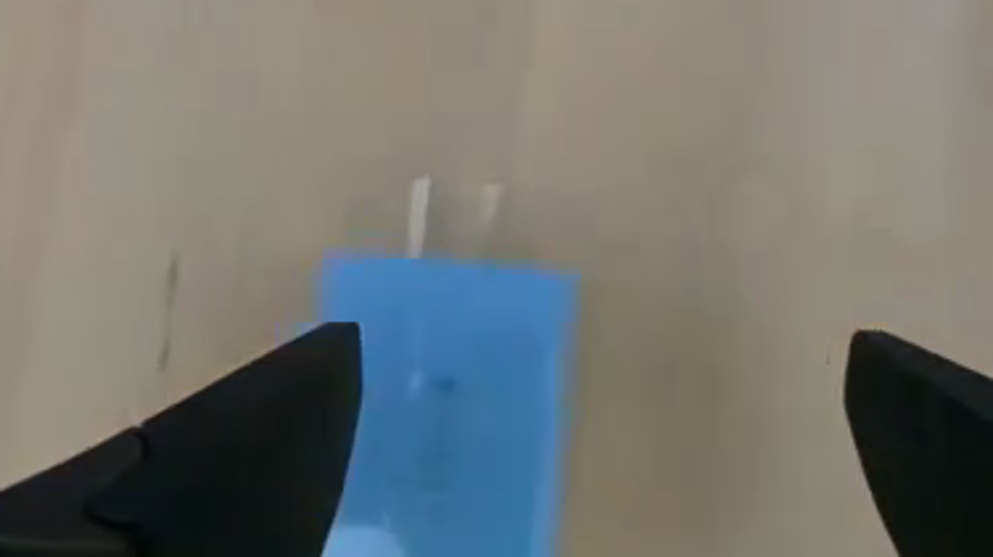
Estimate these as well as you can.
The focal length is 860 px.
What forward distance along the approach axis separates the fingertips from the lavender-blue block at (x=447, y=421), in metres?
Roughly 0.03 meters.
Could you tell me how far to the left or right the lavender-blue block at (x=447, y=421) is from the fingers, in metres?
0.02 meters left, approximately.
Determine the vertical component, in the gripper camera image, of the lavender-blue block at (x=447, y=421)'s offset from the gripper's pointing line. (Unit: metres)
I'd say 0.03 meters down.
